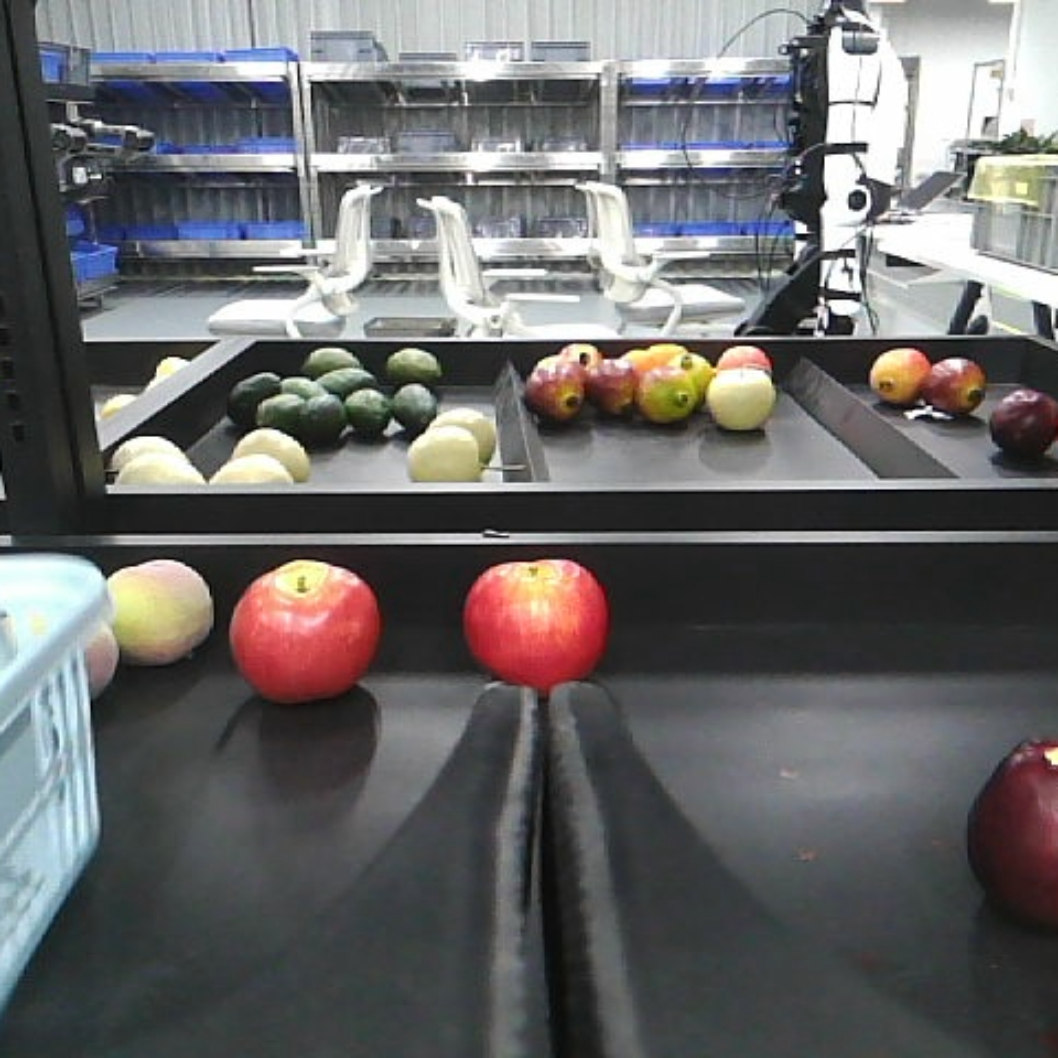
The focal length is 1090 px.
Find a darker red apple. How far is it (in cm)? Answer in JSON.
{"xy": [1052, 827], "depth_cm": 49.6}
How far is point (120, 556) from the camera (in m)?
0.835
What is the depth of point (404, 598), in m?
0.843
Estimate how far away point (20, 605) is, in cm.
54.5
